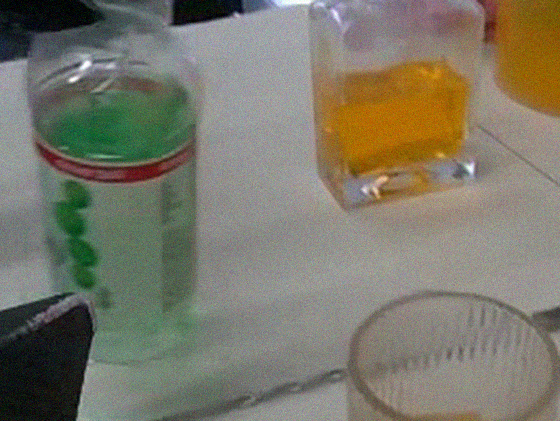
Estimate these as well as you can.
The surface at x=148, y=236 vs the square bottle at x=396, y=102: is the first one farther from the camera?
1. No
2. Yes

1

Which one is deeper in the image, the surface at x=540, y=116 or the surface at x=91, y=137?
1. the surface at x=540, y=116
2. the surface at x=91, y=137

1

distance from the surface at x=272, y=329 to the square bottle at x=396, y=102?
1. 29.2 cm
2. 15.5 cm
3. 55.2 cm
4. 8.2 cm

2

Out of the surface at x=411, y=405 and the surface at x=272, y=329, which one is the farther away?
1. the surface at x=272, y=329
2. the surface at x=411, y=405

1

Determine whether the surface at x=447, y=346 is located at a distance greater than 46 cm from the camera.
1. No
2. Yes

1

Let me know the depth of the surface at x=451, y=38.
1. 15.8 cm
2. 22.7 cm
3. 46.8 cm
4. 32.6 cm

3

